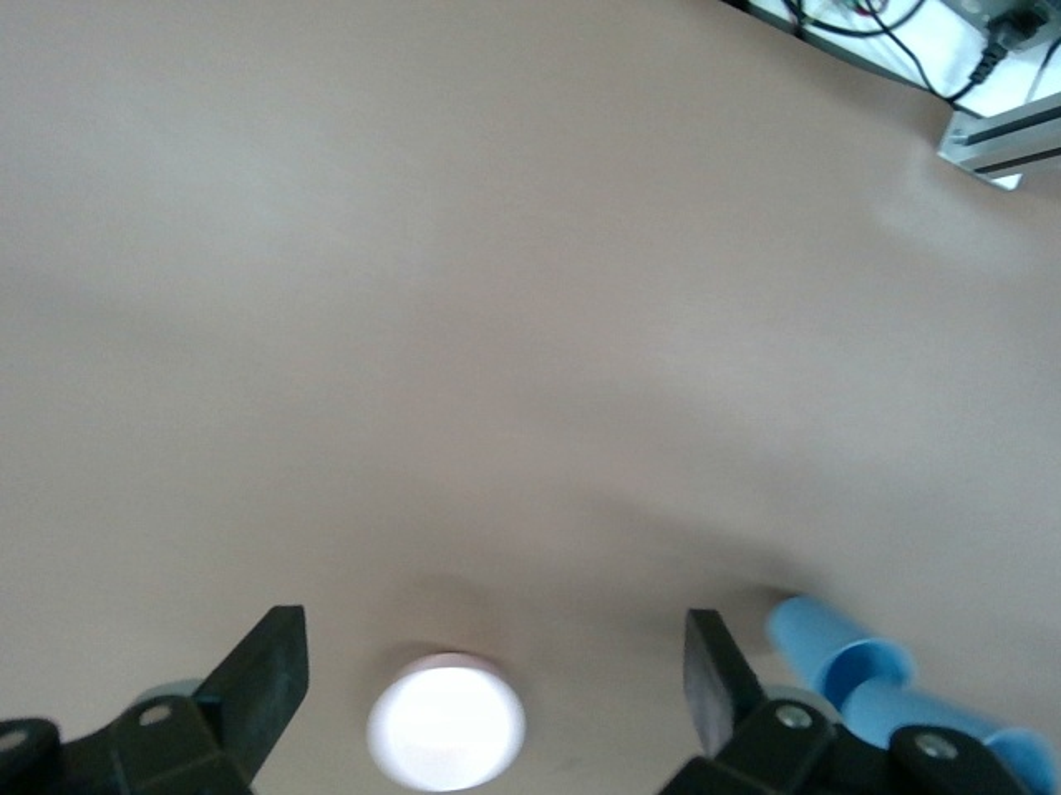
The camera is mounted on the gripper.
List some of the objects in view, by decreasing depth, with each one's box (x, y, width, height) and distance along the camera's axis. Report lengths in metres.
1. white round lid: [368, 654, 158, 138], 0.584 m
2. blue plastic cup: [768, 596, 147, 115], 0.491 m
3. blue plastic cup: [842, 679, 216, 116], 0.442 m

